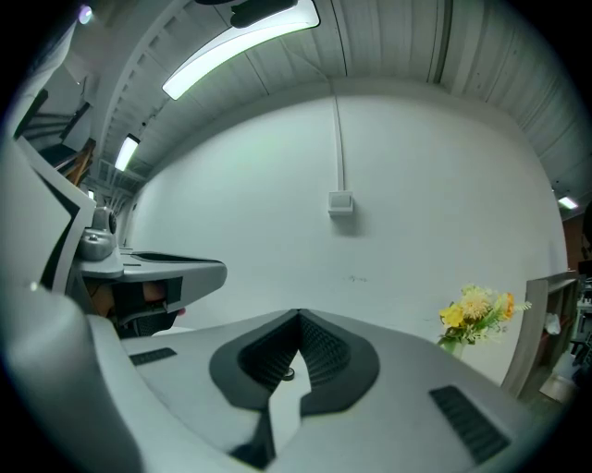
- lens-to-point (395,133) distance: 19 inches
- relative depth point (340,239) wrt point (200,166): -17 inches
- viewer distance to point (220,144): 35 inches
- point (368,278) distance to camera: 17 inches
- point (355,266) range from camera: 18 inches
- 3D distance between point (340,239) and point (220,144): 45 inches
